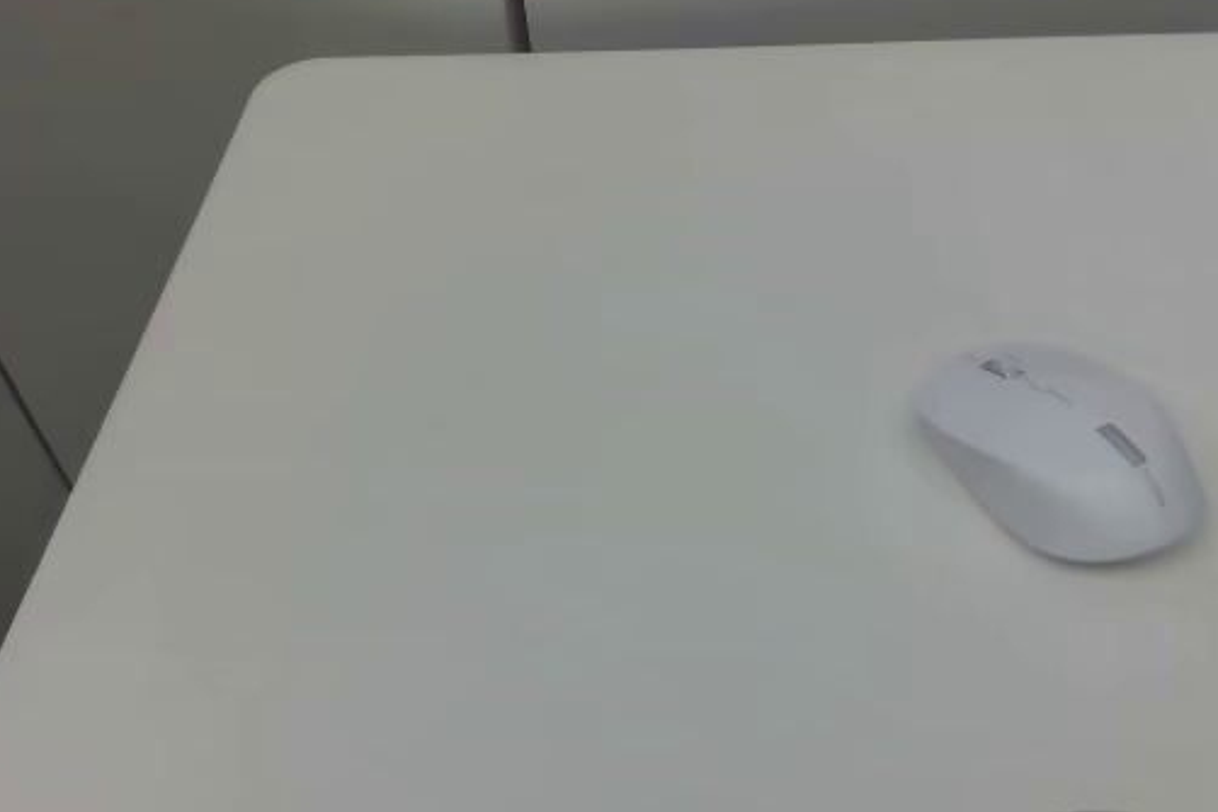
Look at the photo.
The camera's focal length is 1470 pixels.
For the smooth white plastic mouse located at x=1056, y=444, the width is 0.063 metres.
